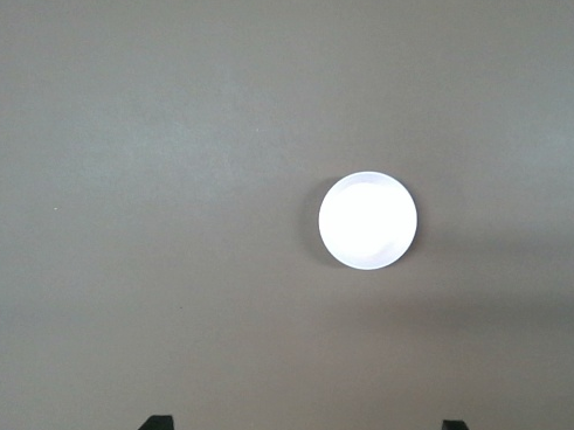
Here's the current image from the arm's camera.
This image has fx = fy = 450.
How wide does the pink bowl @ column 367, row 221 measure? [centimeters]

12.3 cm.

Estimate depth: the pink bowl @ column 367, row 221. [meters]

0.594 m.

